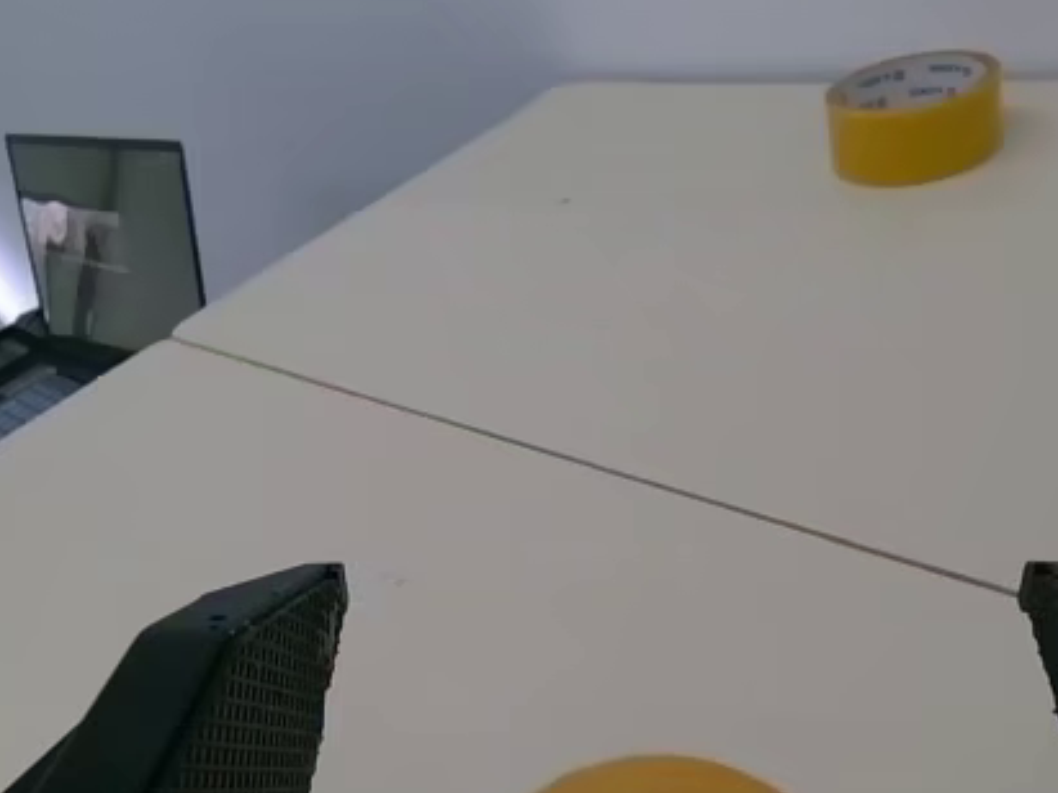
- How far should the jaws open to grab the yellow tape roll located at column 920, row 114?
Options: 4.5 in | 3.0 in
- 3.0 in
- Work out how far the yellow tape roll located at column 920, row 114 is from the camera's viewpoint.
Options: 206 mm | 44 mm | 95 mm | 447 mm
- 447 mm
